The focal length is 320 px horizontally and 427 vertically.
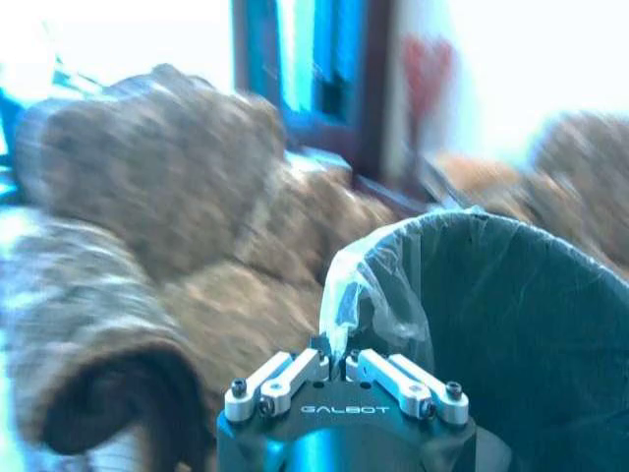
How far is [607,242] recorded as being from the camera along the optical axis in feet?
4.748

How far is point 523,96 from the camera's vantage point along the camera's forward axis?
6.179ft

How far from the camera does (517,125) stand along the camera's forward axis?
192.4cm

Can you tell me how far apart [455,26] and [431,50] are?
17.4 cm

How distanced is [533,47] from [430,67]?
0.586 meters

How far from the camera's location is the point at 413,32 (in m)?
2.220

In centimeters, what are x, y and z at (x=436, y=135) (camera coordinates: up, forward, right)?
(53.8, 223.8, 83.6)

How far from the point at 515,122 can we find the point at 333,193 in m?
1.468

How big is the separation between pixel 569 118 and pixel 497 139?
46.9 centimetres

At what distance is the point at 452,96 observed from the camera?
2157 millimetres

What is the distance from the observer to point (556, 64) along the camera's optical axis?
5.775 ft

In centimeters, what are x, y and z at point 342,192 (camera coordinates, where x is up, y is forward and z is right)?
(12.0, 113.3, 8.8)

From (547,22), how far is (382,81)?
91.6 centimetres

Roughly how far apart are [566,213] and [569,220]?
0.089ft

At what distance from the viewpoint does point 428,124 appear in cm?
226.7

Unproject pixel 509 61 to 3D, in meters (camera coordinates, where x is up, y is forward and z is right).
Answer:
(0.792, 1.910, 1.154)

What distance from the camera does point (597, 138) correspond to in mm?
1483

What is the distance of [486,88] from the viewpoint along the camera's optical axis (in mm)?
2018
